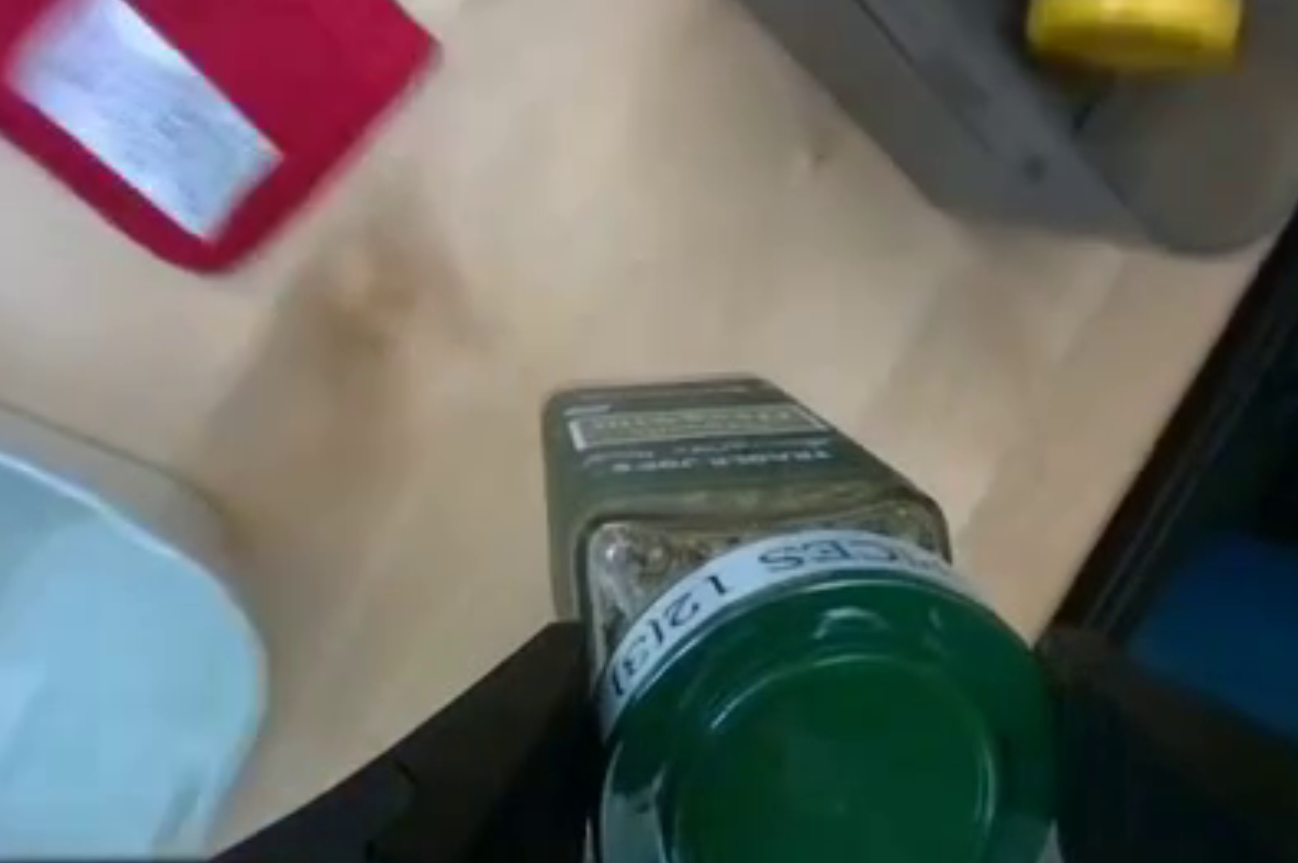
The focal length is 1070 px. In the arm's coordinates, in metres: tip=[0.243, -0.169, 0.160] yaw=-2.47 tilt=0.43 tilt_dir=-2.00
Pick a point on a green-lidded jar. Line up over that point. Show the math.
Green-lidded jar: pixel (815, 765)
Going straight down, the gripper lands at: (786, 681)
Gap right in the picture ≈ -0.006 m (measured in the arm's xy plane; from this camera angle, the point appears right of the landing spot)
Gap up in the picture ≈ 0.000 m
Picture right, in the arm's axes = (cos(yaw), sin(yaw)) = (cos(-2.47), sin(-2.47)) = (-0.783, -0.622)
Picture up, in the arm's axes = (-sin(yaw), cos(yaw)) = (0.622, -0.783)
Move = gap right × picture right + gap up × picture up = -0.006 × (-0.783, -0.622) + 0.000 × (0.622, -0.783) = (0.005, 0.004) m
Target = tip + move = (0.243, -0.169) + (0.005, 0.004) = (0.248, -0.165) m
Length of the move = √(0.005² + 0.004²) = 0.006 m
Lined up before the move (within 0.02 m)? 0.006 < 0.02, so yes
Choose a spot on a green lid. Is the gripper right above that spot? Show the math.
Green lid: pixel (653, 831)
Going straight down, the gripper lands at: (786, 681)
Gap right in the picture ≈ -0.020 m
Gap up in the picture ≈ -0.006 m
Picture right, in the arm's axes = (cos(yaw), sin(yaw)) = (cos(-2.47), sin(-2.47)) = (-0.783, -0.622)
Picture up, in the arm's axes = (-sin(yaw), cos(yaw)) = (0.622, -0.783)
Move = gap right × picture right + gap up × picture up = -0.020 × (-0.783, -0.622) + (-0.006) × (0.622, -0.783) = (0.012, 0.017) m
Target = tip + move = (0.243, -0.169) + (0.012, 0.017) = (0.255, -0.152) m
Length of the move = √(0.012² + 0.017²) = 0.021 m
Lined up (within 0.02 m)? 0.021 ≥ 0.02, so no
